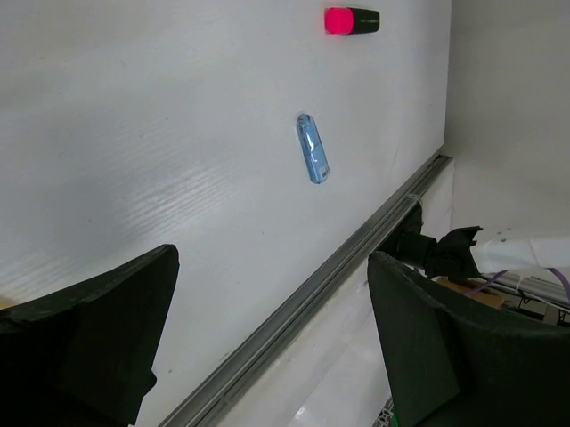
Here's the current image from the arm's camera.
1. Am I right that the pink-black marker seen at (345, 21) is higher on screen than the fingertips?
Yep.
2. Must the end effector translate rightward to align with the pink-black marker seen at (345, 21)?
yep
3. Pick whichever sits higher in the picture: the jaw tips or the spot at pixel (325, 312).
The jaw tips are higher in the picture.
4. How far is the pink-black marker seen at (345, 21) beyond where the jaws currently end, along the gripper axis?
The pink-black marker seen at (345, 21): 322 mm.
